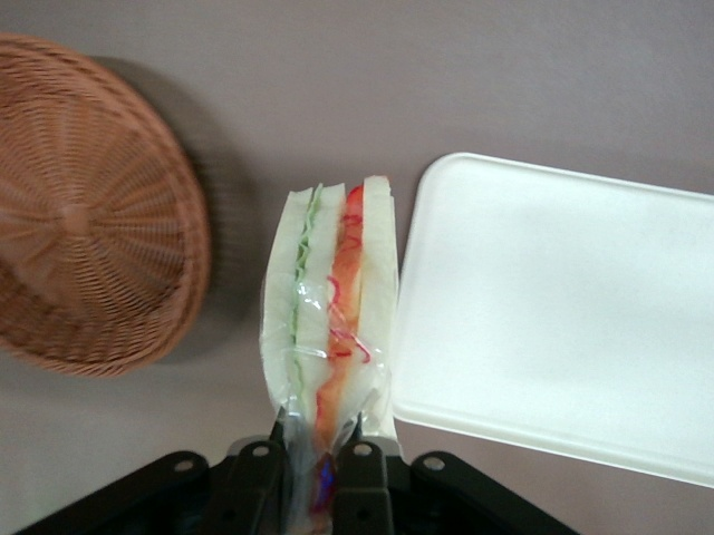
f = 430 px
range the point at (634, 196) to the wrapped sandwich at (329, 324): 32.1 cm.
